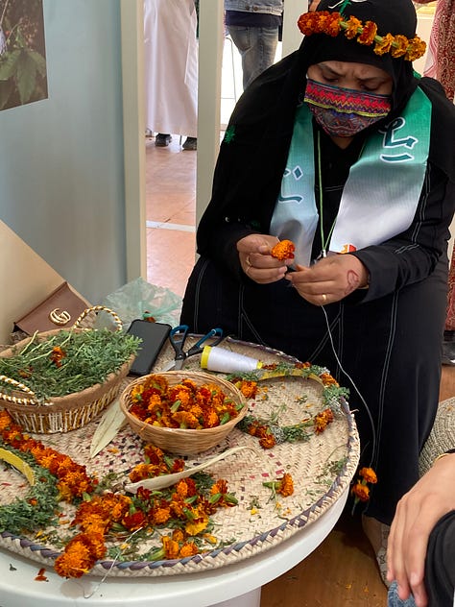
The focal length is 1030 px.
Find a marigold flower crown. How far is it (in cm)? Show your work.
Location: (361, 34)
Opposite edges: (299, 16), (424, 52)
Span in pixels = √((424 - 299)² + (52 - 16)²) = 130 px
True span ≈ 22.0 cm
Depth = focal length × true span / span in pixels = 1030 × 22.0 / 130 = 174.3 cm
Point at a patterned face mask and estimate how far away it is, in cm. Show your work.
Location: (345, 108)
Opposite edges: (303, 100), (386, 115)
Span in pixels = √((386 - 303)² + (115 - 100)²) = 84 px
True span ≈ 14.6 cm
Depth = focal length × true span / span in pixels = 1030 × 14.6 / 84 = 179.0 cm
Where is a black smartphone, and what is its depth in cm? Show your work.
Location: (148, 344)
Opposite edges: (140, 375), (153, 323)
Span in pixels = √((153 - 140)² + (375 - 323)²) = 54 px
True span ≈ 9.4 cm
Depth = focal length × true span / span in pixels = 1030 × 9.4 / 54 = 179.3 cm
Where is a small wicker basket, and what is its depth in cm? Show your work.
Location: (183, 435)
Opposite edges: (128, 422), (247, 411)
Span in pixels = √((247 - 128)² + (422 - 411)²) = 120 px
True span ≈ 17.5 cm
Depth = focal length × true span / span in pixels = 1030 × 17.5 / 120 = 150.2 cm
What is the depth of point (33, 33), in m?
2.075
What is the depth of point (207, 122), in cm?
237.1
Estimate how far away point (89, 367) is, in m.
1.598
